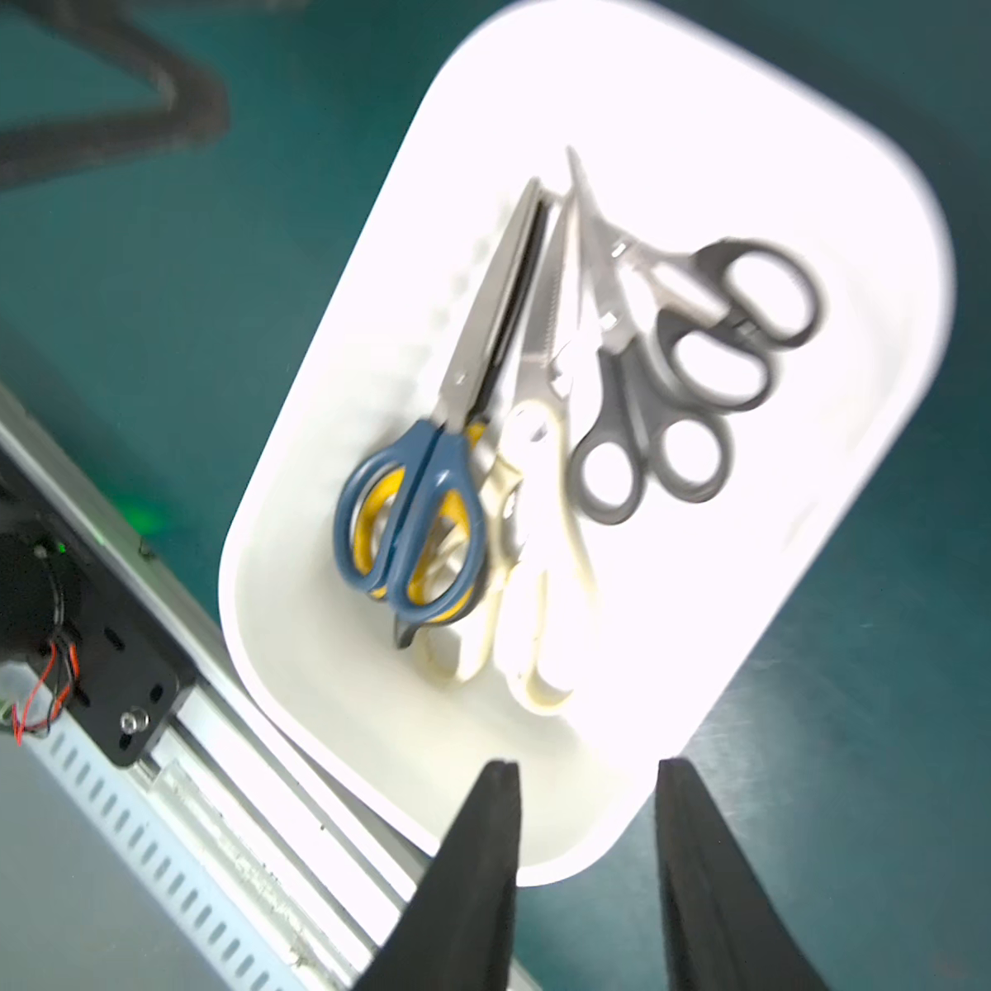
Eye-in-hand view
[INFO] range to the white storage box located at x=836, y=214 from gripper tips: 19 cm
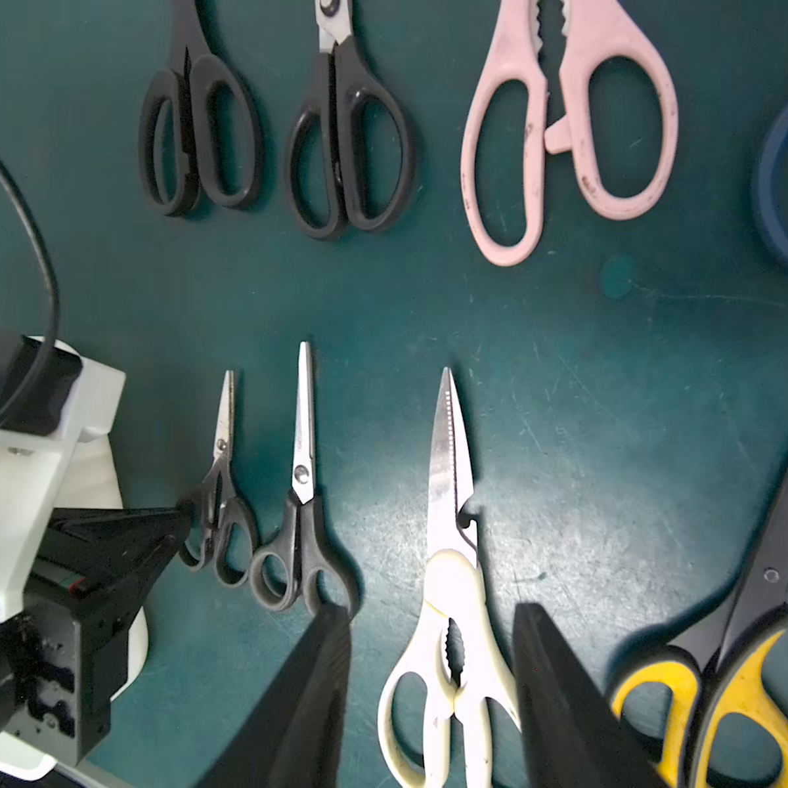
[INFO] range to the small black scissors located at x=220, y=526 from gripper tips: 20 cm
